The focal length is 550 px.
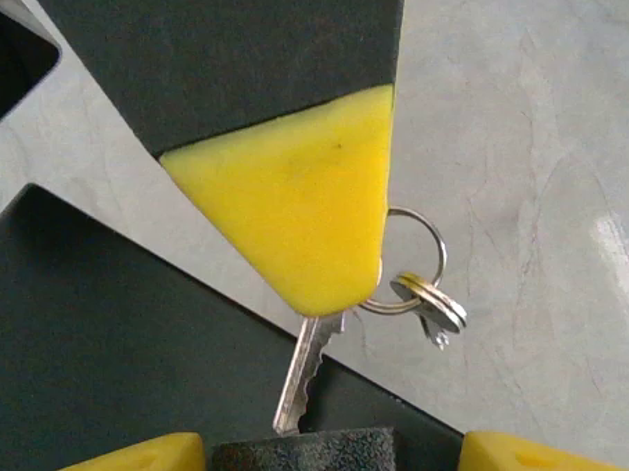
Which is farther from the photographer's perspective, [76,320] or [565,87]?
[565,87]

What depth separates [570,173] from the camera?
0.30 meters

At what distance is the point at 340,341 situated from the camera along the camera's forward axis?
0.28m

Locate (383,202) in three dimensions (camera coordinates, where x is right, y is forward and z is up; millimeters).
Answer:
(11, 84, 5)

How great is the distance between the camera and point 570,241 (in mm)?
282

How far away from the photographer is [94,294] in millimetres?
121

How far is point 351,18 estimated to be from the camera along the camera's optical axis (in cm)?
7.4

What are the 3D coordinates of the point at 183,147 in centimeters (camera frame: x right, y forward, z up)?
(-1.9, 7.8, 1.2)

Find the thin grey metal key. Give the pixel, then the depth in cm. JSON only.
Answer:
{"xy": [306, 374], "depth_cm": 9.7}

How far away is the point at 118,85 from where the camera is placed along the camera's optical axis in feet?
0.26

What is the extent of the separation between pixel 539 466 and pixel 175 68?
0.249 ft

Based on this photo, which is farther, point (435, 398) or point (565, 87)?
point (565, 87)

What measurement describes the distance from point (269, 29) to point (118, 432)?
0.08m

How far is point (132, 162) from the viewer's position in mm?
355

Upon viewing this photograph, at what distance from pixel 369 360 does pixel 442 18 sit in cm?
22.7

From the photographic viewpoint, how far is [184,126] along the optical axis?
0.254 feet

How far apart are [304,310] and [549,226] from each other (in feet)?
0.75

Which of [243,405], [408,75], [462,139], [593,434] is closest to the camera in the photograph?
[243,405]
